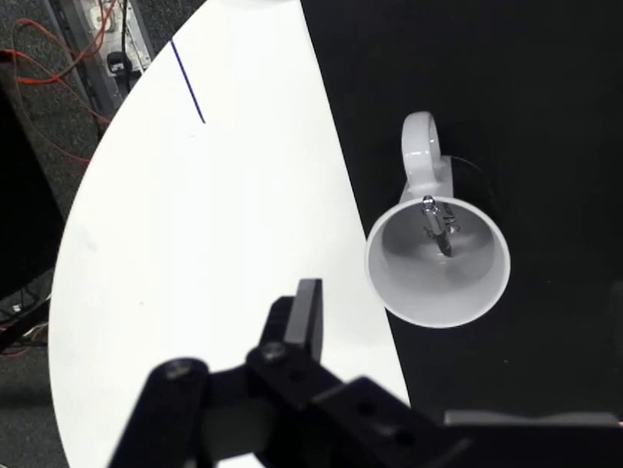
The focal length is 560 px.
The pen at column 440, row 227 appears at a camera distance of 353 mm.
Seen from the camera, pixel column 49, row 395 lies at a depth of 1754 mm.
Going straight from pixel column 242, row 250 to pixel column 49, row 395 covers 1537 mm.
The depth of pixel column 318, row 458 is 96 mm.
Measured from the camera, the closer of pixel column 247, row 85 and pixel column 338, row 345 is pixel column 247, row 85.
Pixel column 534, row 35 lies at roughly 355 mm from the camera.
Pixel column 390, row 156 is at a depth of 413 mm.
From the lens, pixel column 242, row 250 is about 479 mm away.
